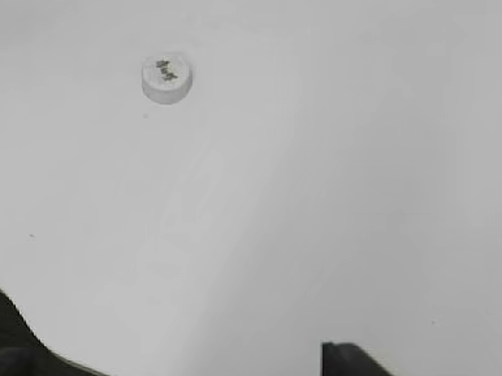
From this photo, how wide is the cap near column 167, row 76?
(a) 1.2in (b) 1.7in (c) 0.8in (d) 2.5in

a

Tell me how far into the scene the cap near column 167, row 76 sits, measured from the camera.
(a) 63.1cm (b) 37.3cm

b

